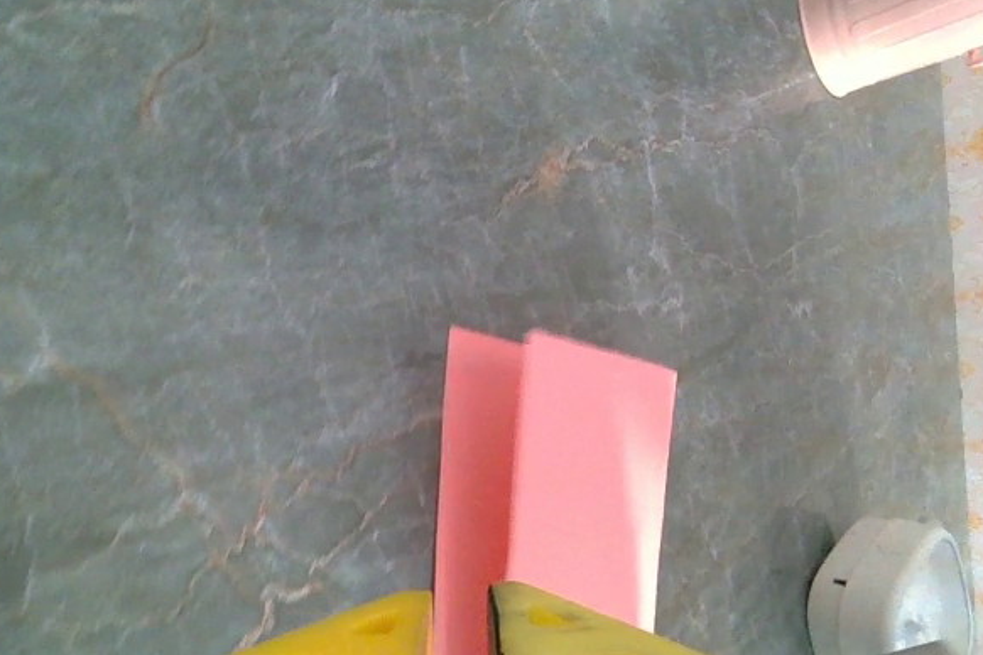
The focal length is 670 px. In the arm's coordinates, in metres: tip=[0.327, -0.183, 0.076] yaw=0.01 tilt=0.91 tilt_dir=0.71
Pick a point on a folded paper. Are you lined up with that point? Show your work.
Folded paper: pixel (588, 456)
Going straight down, the gripper lands at: (249, 558)
Offset right in the image ≈ 0.085 m
Offset up in the image ≈ 0.019 m
Image right, in the arm's axes = (cos(yaw), sin(yaw)) = (cos(0.01), sin(0.01)) = (1.000, 0.010)
Image up, in the arm's axes = (-sin(yaw), cos(yaw)) = (-0.010, 1.000)
Move = offset right * image right + offset up * image up = 0.085 * (1.000, 0.010) + 0.019 * (-0.010, 1.000) = (0.085, 0.020) m
Target = tip + move = (0.327, -0.183) + (0.085, 0.020) = (0.412, -0.163) m
Length of the move = sqrt(0.085^2 + 0.020^2) = 0.087 m
Lined up (within 0.02 m)? 0.087 >= 0.02, so no
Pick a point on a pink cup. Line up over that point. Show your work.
Pink cup: pixel (901, 24)
Going straight down, the gripper lands at: (249, 558)
Offset right in the image ≈ 0.336 m
Offset up in the image ≈ 0.237 m
Image right, in the arm's axes = (cos(yaw), sin(yaw)) = (cos(0.01), sin(0.01)) = (1.000, 0.010)
Image up, in the arm's axes = (-sin(yaw), cos(yaw)) = (-0.010, 1.000)
Move = offset right * image right + offset up * image up = 0.336 * (1.000, 0.010) + 0.237 * (-0.010, 1.000) = (0.334, 0.240) m
Target = tip + move = (0.327, -0.183) + (0.334, 0.240) = (0.661, 0.057) m
Length of the move = sqrt(0.334^2 + 0.240^2) = 0.411 m
Lined up before moving (within 0.02 m)? 0.411 >= 0.02, so no
